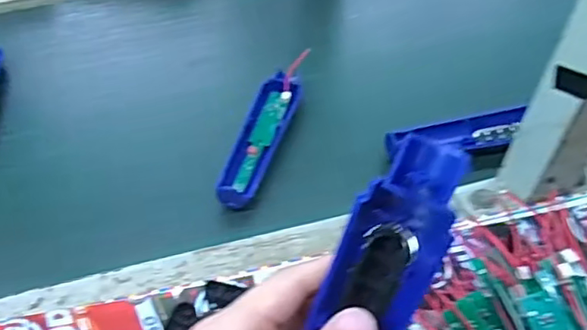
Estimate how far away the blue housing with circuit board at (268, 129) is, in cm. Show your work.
Edges: (306, 49), (230, 209)
Real span ≈ 16.2 cm
Apparent span = √((306 − 230)² + (209 − 49)²) = 177 px
Focal length ≈ 600 px
Distance = focal length × real span ÷ apparent span = 600 × 16.2 ÷ 177 = 54.9 cm
